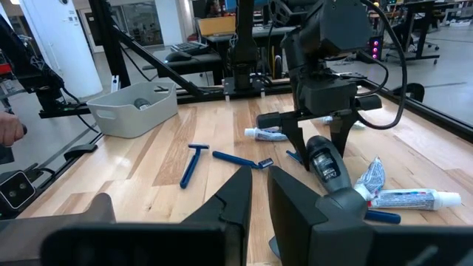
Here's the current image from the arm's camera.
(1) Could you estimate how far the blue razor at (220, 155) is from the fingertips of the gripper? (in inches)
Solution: 13.0 inches, roughly.
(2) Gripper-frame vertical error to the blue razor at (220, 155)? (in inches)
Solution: Go 5.3 inches down.
